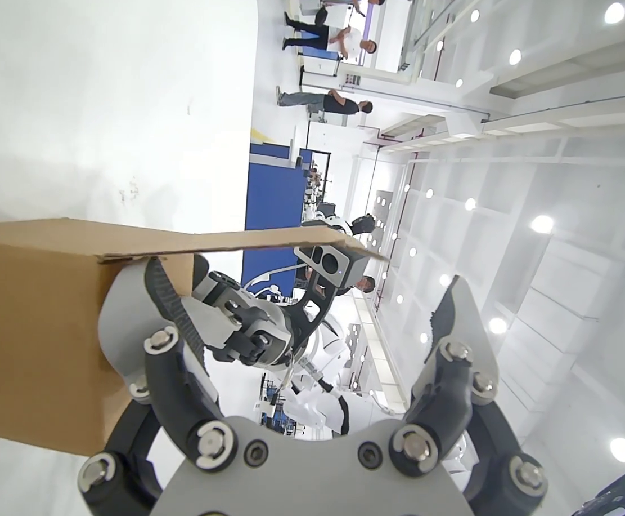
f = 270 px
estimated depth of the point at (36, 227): 12 cm
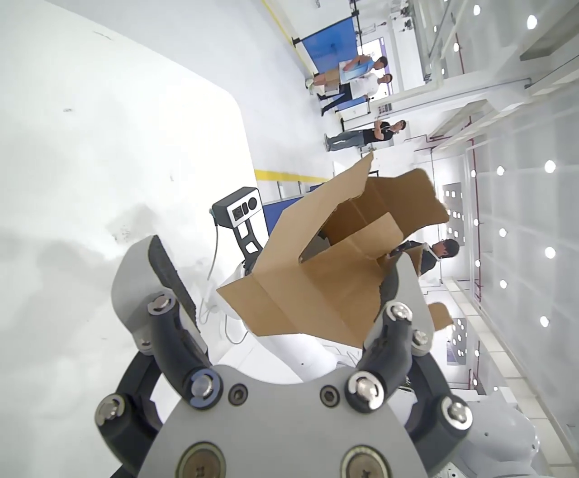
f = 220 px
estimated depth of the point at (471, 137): 542 cm
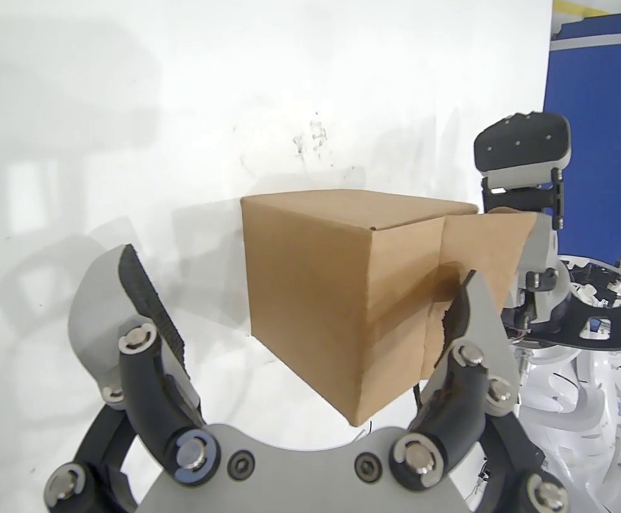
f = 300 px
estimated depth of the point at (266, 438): 20 cm
